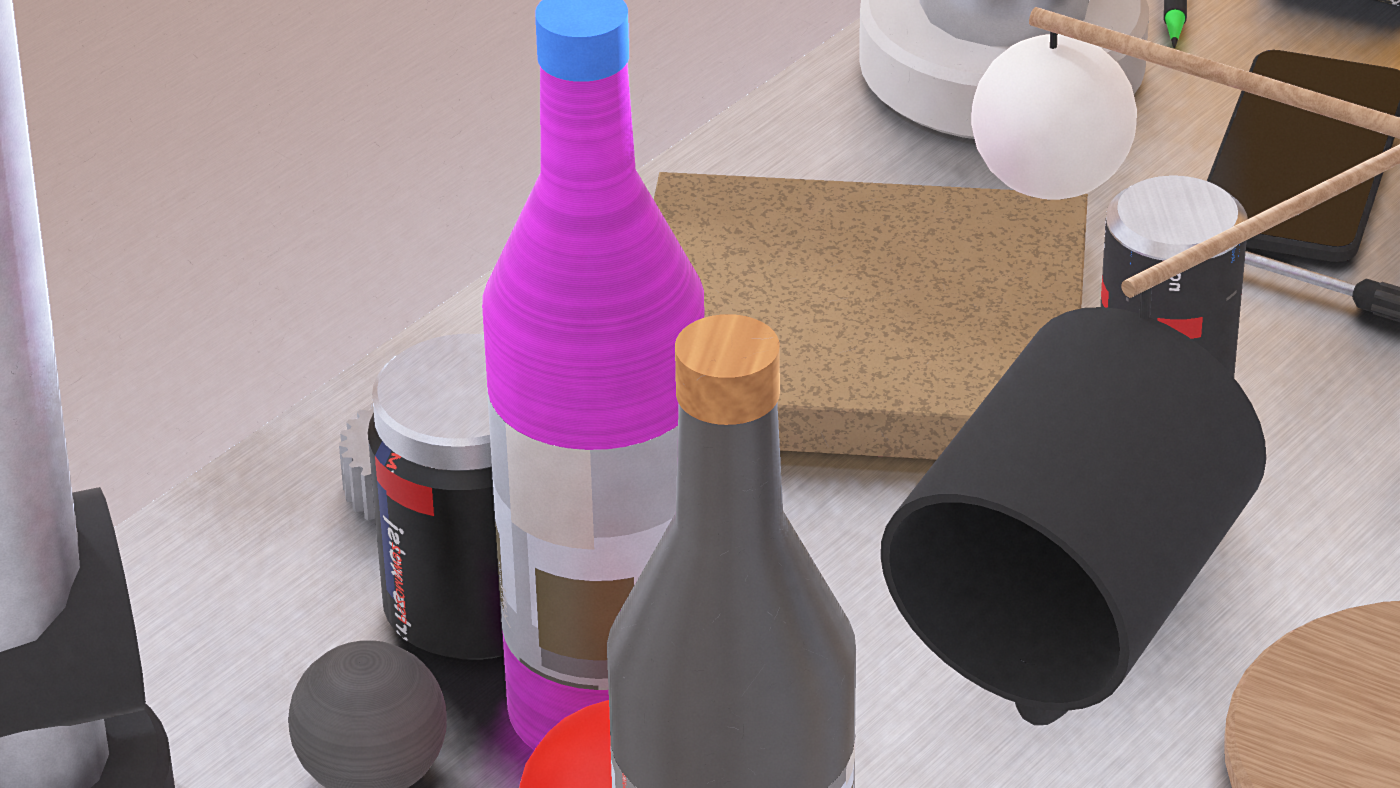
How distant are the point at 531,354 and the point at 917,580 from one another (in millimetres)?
213

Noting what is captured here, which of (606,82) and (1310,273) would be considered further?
(1310,273)

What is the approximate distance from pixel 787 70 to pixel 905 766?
1.523 ft

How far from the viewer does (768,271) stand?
1.59 meters

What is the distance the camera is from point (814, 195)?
5.349 feet

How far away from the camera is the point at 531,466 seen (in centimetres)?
130.7

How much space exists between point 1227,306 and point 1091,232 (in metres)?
0.22

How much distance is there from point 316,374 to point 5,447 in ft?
4.62

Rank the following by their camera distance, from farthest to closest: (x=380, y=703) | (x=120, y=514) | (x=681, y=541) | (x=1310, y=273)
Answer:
1. (x=120, y=514)
2. (x=1310, y=273)
3. (x=380, y=703)
4. (x=681, y=541)

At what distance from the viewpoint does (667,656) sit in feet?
3.71

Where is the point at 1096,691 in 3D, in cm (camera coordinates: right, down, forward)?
(11.3, 8.5, 108.7)

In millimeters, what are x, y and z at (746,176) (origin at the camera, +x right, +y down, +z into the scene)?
(20, -94, 1643)

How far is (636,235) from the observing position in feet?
4.16

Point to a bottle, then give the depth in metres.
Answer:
(731, 601), 1.119 metres

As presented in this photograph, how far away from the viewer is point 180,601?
4.802ft

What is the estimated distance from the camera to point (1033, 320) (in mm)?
1558

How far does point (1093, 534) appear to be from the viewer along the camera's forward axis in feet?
3.46

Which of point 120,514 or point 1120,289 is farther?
point 120,514
